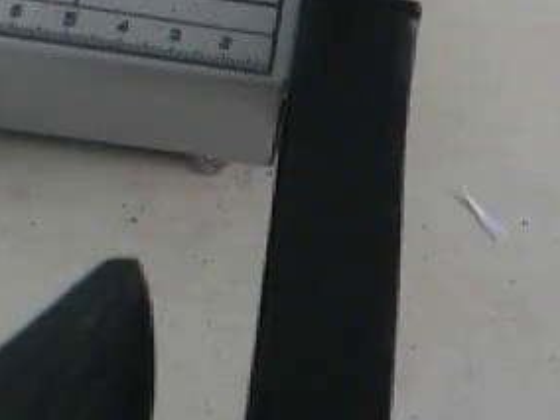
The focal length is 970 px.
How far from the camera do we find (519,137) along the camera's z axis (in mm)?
236

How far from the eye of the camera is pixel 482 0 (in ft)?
0.844

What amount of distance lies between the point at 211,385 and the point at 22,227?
0.173 ft

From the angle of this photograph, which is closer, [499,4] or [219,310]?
[219,310]

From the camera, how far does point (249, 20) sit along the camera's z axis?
201mm

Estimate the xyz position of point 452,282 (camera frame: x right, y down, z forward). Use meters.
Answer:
(0.038, 0.016, 0.216)

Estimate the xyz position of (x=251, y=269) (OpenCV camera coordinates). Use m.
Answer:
(-0.006, 0.012, 0.215)

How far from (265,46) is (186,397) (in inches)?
2.77

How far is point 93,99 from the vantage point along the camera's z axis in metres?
0.207

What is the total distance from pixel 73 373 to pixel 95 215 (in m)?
0.124

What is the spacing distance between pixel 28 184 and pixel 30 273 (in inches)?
0.83

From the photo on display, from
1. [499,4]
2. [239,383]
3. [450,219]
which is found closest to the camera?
[239,383]

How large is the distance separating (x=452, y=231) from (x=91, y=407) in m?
0.134

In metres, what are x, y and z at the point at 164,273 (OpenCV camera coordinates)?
(-0.024, 0.013, 0.213)

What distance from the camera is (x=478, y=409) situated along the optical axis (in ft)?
0.668

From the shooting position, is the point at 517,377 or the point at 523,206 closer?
the point at 517,377

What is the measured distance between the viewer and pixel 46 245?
8.45 inches

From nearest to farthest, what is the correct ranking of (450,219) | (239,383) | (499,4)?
(239,383) < (450,219) < (499,4)

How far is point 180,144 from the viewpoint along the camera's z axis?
0.217m

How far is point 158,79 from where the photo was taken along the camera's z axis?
0.646ft

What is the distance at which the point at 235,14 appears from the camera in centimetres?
20.1

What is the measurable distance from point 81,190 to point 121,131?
0.016 meters
